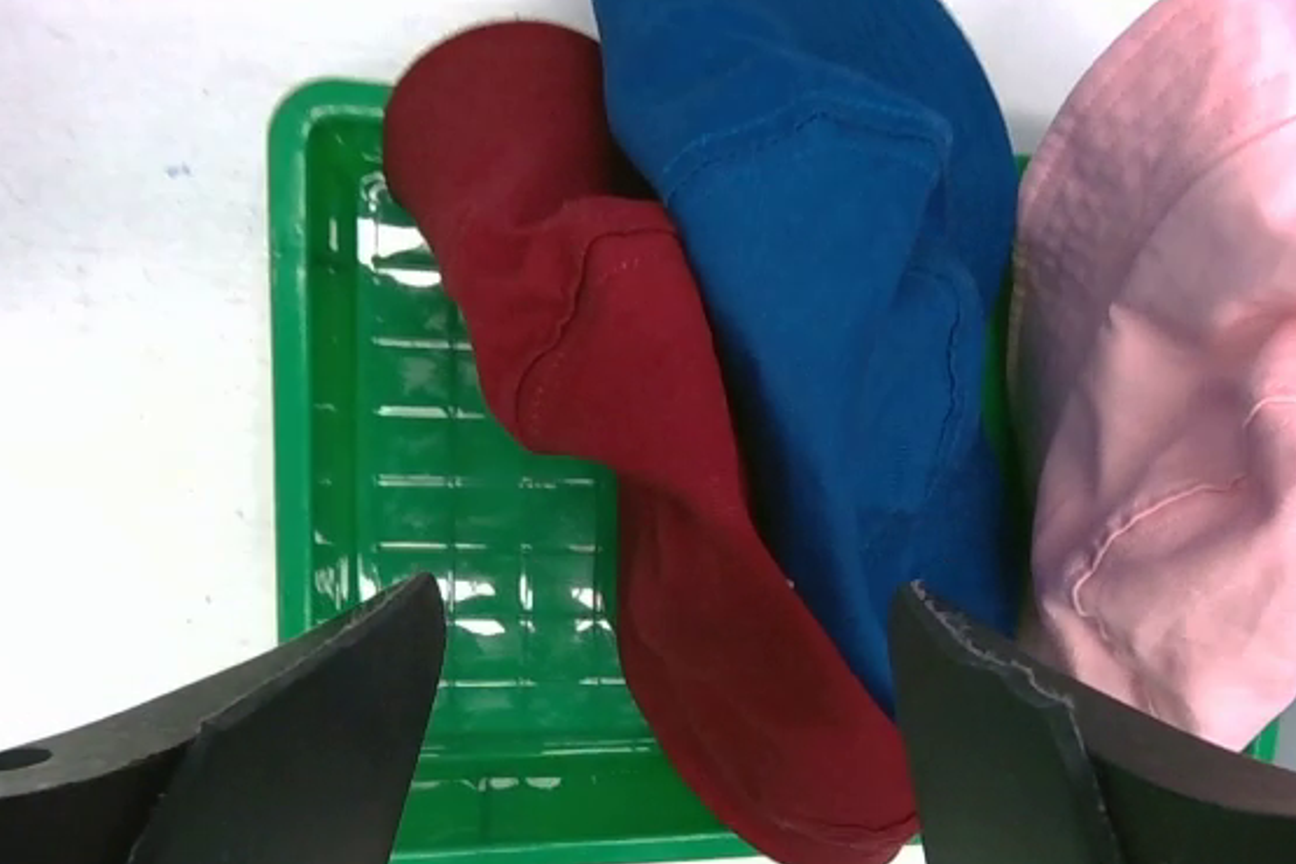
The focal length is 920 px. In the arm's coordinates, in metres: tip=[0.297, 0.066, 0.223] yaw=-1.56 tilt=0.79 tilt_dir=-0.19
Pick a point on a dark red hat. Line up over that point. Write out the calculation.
Dark red hat: pixel (657, 465)
Going straight down, the gripper lands at: (583, 481)
Offset right in the picture ≈ 0.003 m
Offset up in the picture ≈ 0.020 m
Picture right, in the arm's axes = (cos(yaw), sin(yaw)) = (cos(-1.56), sin(-1.56)) = (0.011, -1.000)
Picture up, in the arm's axes = (-sin(yaw), cos(yaw)) = (1.000, 0.011)
Move = offset right × picture right + offset up × picture up = 0.003 × (0.011, -1.000) + 0.020 × (1.000, 0.011) = (0.020, -0.003) m
Goal = tip + move = (0.297, 0.066) + (0.020, -0.003) = (0.317, 0.063) m
Distance to move = √(0.020² + (-0.003)²) = 0.02022 m
Lined up already (within 0.02 m)? 0.02022 ≥ 0.02, so no
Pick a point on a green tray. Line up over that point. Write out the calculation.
Green tray: pixel (339, 395)
Going straight down, the gripper lands at: (583, 481)
Offset right in the picture ≈ -0.082 m
Offset up in the picture ≈ 0.033 m
Picture right, in the arm's axes = (cos(yaw), sin(yaw)) = (cos(-1.56), sin(-1.56)) = (0.011, -1.000)
Picture up, in the arm's axes = (-sin(yaw), cos(yaw)) = (1.000, 0.011)
Move = offset right × picture right + offset up × picture up = -0.082 × (0.011, -1.000) + 0.033 × (1.000, 0.011) = (0.032, 0.082) m
Goal = tip + move = (0.297, 0.066) + (0.032, 0.082) = (0.329, 0.148) m
Distance to move = √(0.032² + 0.082²) = 0.088 m
Lined up already (within 0.02 m)? 0.088 ≥ 0.02, so no
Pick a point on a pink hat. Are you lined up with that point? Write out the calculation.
Pink hat: pixel (1189, 395)
Going straight down, the gripper lands at: (583, 481)
Offset right in the picture ≈ 0.168 m
Offset up in the picture ≈ 0.034 m
Picture right, in the arm's axes = (cos(yaw), sin(yaw)) = (cos(-1.56), sin(-1.56)) = (0.011, -1.000)
Picture up, in the arm's axes = (-sin(yaw), cos(yaw)) = (1.000, 0.011)
Move = offset right × picture right + offset up × picture up = 0.168 × (0.011, -1.000) + 0.034 × (1.000, 0.011) = (0.036, -0.168) m
Goal = tip + move = (0.297, 0.066) + (0.036, -0.168) = (0.333, -0.102) m
Distance to move = √(0.036² + (-0.168)²) = 0.172 m
Lined up (within 0.02 m)? 0.172 ≥ 0.02, so no
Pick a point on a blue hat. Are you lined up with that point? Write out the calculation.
Blue hat: pixel (818, 232)
Going straight down, the gripper lands at: (583, 481)
Offset right in the picture ≈ 0.038 m
Offset up in the picture ≈ 0.067 m
Picture right, in the arm's axes = (cos(yaw), sin(yaw)) = (cos(-1.56), sin(-1.56)) = (0.011, -1.000)
Picture up, in the arm's axes = (-sin(yaw), cos(yaw)) = (1.000, 0.011)
Move = offset right × picture right + offset up × picture up = 0.038 × (0.011, -1.000) + 0.067 × (1.000, 0.011) = (0.067, -0.037) m
Goal = tip + move = (0.297, 0.066) + (0.067, -0.037) = (0.364, 0.029) m
Distance to move = √(0.067² + (-0.037)²) = 0.077 m
Lined up (within 0.02 m)? 0.077 ≥ 0.02, so no
